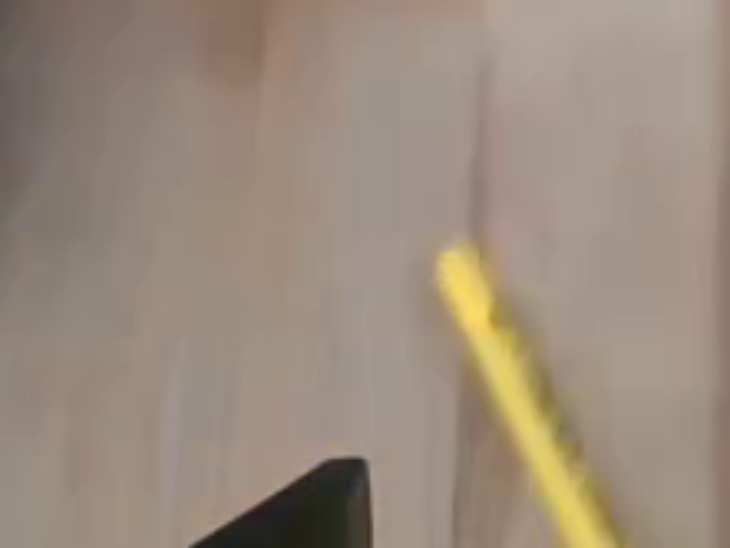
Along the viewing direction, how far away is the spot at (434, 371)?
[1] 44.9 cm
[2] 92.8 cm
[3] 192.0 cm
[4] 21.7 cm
[4]
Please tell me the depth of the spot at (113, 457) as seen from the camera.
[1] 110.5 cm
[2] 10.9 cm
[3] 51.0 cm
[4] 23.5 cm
[4]
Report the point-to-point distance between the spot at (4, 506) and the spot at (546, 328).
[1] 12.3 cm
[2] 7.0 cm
[1]
